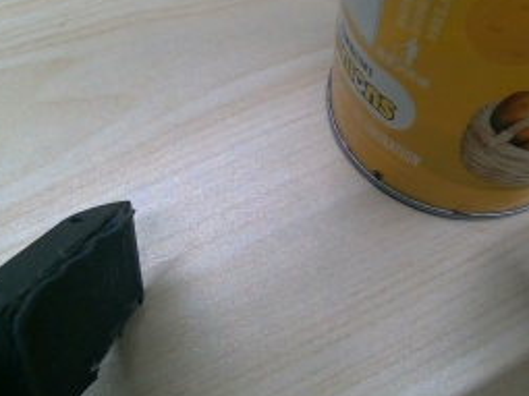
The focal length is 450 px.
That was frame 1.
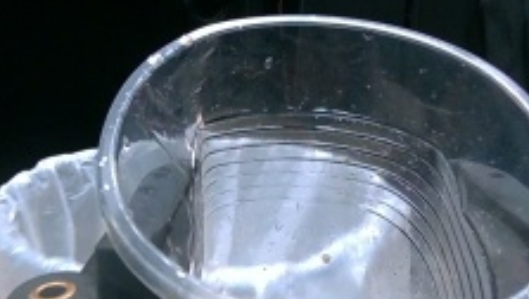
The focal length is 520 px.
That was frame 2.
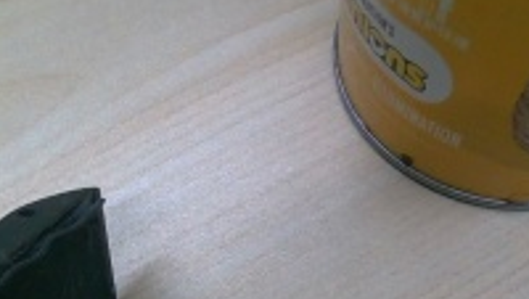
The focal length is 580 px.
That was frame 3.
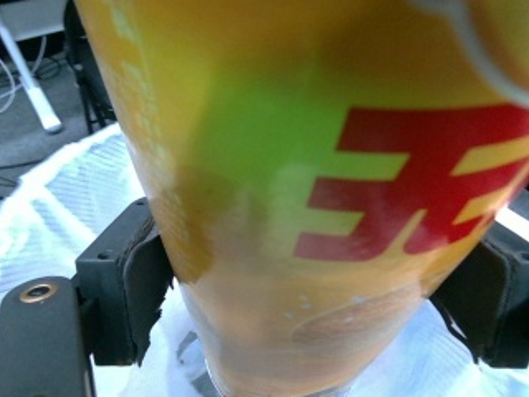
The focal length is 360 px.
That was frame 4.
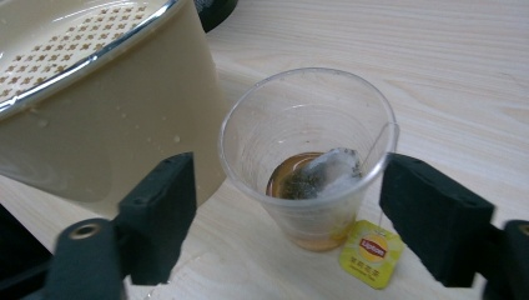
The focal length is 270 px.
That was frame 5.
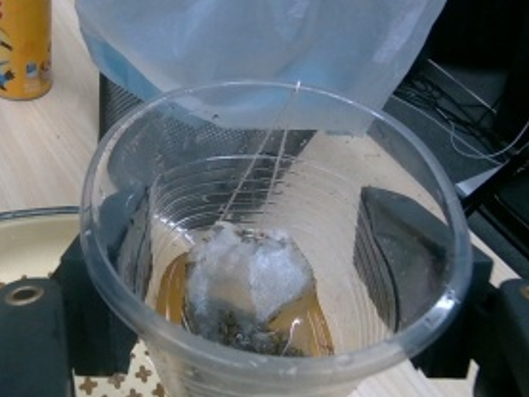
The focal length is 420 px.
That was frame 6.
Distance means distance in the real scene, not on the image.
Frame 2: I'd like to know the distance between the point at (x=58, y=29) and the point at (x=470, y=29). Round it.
about 1.61 m

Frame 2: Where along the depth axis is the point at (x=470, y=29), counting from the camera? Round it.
about 2.10 m

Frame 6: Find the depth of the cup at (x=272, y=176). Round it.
about 0.13 m

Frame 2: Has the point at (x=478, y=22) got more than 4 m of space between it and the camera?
no

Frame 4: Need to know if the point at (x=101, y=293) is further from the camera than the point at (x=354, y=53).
yes

